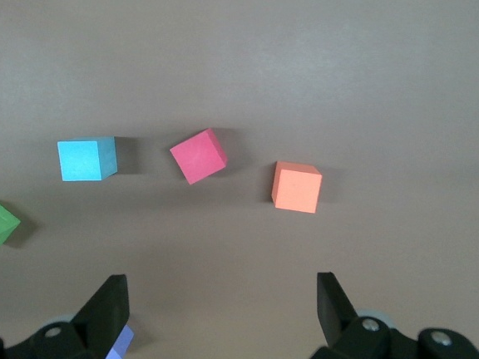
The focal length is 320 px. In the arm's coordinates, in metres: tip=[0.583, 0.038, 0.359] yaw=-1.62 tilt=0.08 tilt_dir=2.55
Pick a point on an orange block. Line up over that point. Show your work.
Orange block: at (297, 180)
Spot straight below the gripper: (244, 157)
Error right in the image ≈ 0.077 m
Error up in the image ≈ -0.023 m
Image right, in the arm's axes = (cos(yaw), sin(yaw)) = (cos(-1.62), sin(-1.62)) = (-0.049, -0.999)
Image up, in the arm's axes = (-sin(yaw), cos(yaw)) = (0.999, -0.049)
Move = error right · image right + error up · image up = 0.077 · (-0.049, -0.999) + (-0.023) · (0.999, -0.049) = (-0.027, -0.076) m
New position = tip + move = (0.583, 0.038) + (-0.027, -0.076) = (0.556, -0.038) m
Length of the move = √((-0.027)² + (-0.076)²) = 0.081 m
Lined up before the move (within 0.02 m)? 0.081 ≥ 0.02, so no
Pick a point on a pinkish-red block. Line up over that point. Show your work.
Pinkish-red block: at (199, 155)
Spot straight below the gripper: (244, 157)
Error right in the image ≈ -0.063 m
Error up in the image ≈ 0.014 m
Image right, in the arm's axes = (cos(yaw), sin(yaw)) = (cos(-1.62), sin(-1.62)) = (-0.049, -0.999)
Image up, in the arm's axes = (-sin(yaw), cos(yaw)) = (0.999, -0.049)
Move = error right · image right + error up · image up = -0.063 · (-0.049, -0.999) + 0.014 · (0.999, -0.049) = (0.017, 0.062) m
New position = tip + move = (0.583, 0.038) + (0.017, 0.062) = (0.600, 0.100) m
Length of the move = √(0.017² + 0.062²) = 0.064 m
Lined up before the move (within 0.02 m)? 0.064 ≥ 0.02, so no
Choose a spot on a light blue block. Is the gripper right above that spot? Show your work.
Light blue block: at (88, 159)
Spot straight below the gripper: (244, 157)
Error right in the image ≈ -0.222 m
Error up in the image ≈ 0.010 m
Image right, in the arm's axes = (cos(yaw), sin(yaw)) = (cos(-1.62), sin(-1.62)) = (-0.049, -0.999)
Image up, in the arm's axes = (-sin(yaw), cos(yaw)) = (0.999, -0.049)
Move = error right · image right + error up · image up = -0.222 · (-0.049, -0.999) + 0.010 · (0.999, -0.049) = (0.021, 0.221) m
New position = tip + move = (0.583, 0.038) + (0.021, 0.221) = (0.604, 0.259) m
Length of the move = √(0.021² + 0.221²) = 0.222 m
Lined up (within 0.02 m)? 0.222 ≥ 0.02, so no
